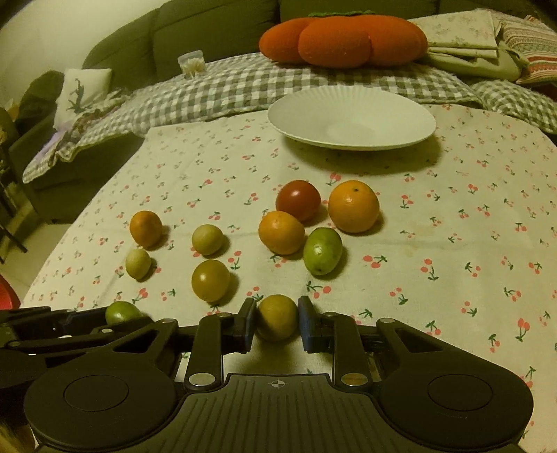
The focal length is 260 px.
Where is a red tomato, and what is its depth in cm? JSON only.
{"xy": [298, 200], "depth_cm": 20.7}
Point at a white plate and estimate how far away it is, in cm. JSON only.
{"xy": [352, 118], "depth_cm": 33.4}
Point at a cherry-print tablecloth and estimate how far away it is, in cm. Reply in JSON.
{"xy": [452, 216], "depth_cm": 19.2}
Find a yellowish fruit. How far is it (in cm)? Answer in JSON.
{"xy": [276, 316], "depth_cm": 12.7}
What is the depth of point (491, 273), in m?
0.148
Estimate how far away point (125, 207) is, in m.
0.306
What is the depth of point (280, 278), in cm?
18.7
